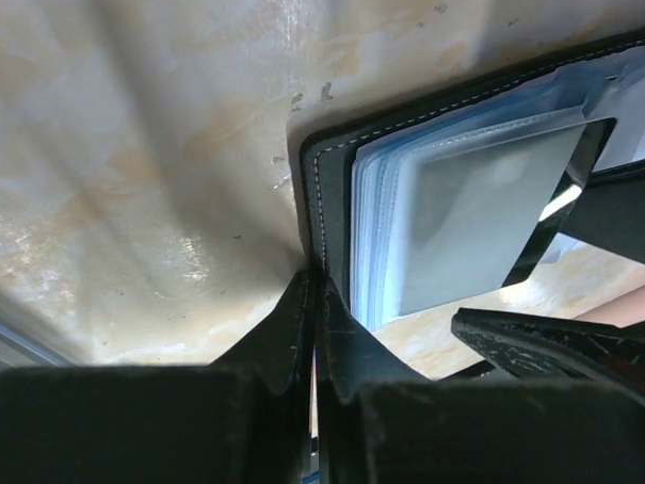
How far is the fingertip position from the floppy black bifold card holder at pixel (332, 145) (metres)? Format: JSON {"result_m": 0.058}
